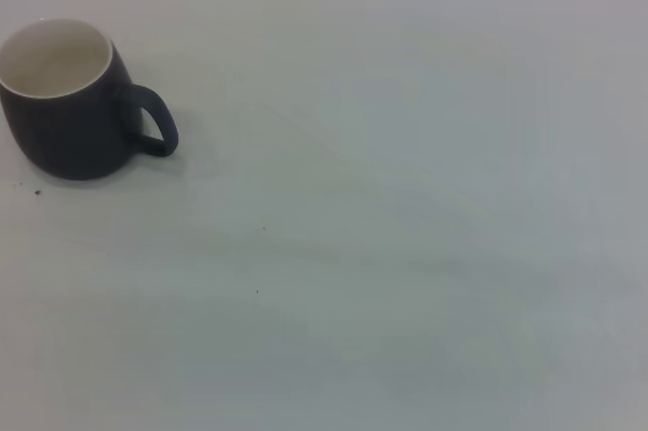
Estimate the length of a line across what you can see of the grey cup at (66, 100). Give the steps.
Physical size ~ 9.1 cm
Edges: (6, 120), (130, 80)
Apparent size = sqrt((130 - 6)**2 + (120 - 80)**2) = 130 px
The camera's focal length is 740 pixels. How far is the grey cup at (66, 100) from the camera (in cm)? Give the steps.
Distance from the camera = focal length * physical size / apparent size = 740 * 9.1 / 130 = 51.8 cm
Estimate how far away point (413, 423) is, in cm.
48.8
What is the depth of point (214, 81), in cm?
63.0
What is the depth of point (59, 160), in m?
0.55
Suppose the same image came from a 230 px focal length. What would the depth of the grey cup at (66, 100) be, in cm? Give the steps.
Distance from the camera = focal length * physical size / apparent size = 230 * 9.1 / 130 = 16.1 cm
